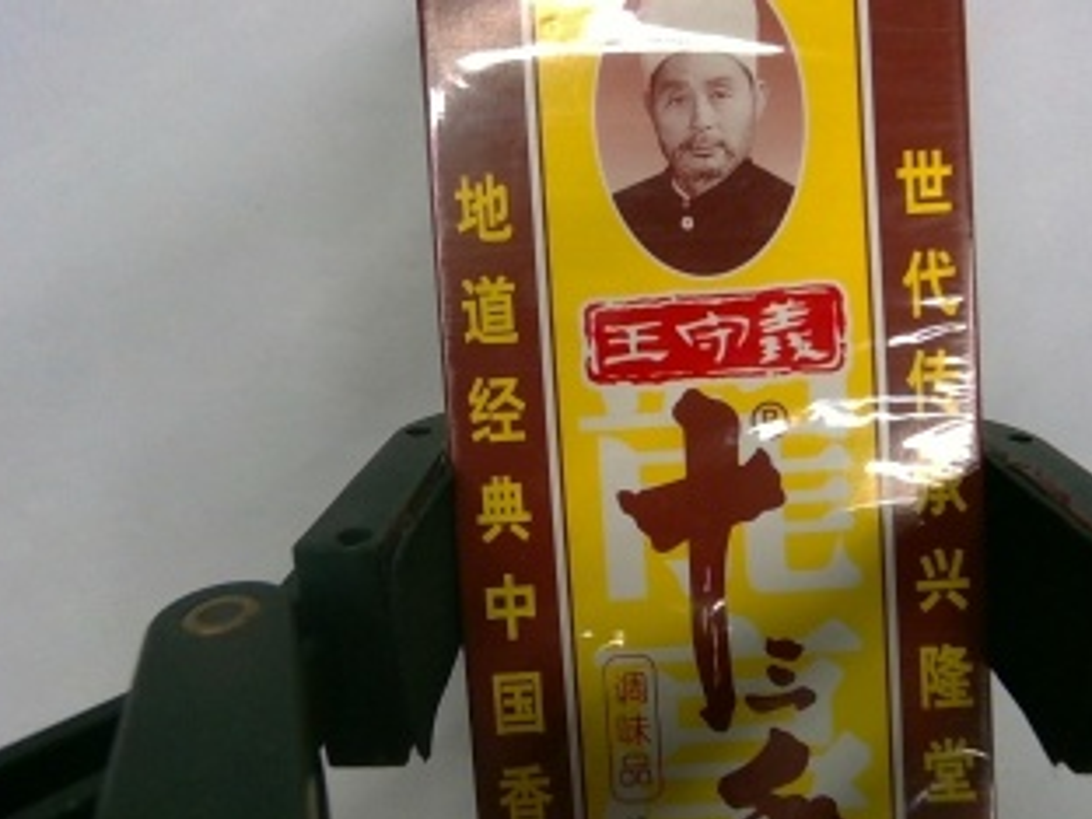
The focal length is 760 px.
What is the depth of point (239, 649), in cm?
5.9
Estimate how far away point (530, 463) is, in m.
0.080
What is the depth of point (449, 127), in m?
0.079
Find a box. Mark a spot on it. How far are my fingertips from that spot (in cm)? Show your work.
Where the fingertips would meet: pixel (702, 471), depth ≈ 11.4 cm
Box: pixel (701, 166), depth ≈ 7.8 cm
Ahead = object depth - fingertip depth = 7.8 - 11.4 = -3.6 cm
Right of the fingertips ≈ -0.3 cm
Down from the fingertips ≈ -3.4 cm
Total distance = sqrt(ahead^2 + right^2 + down^2) = sqrt((-3.6)^2 + (-0.3)^2 + (-3.4)^2) = 5.0 cm
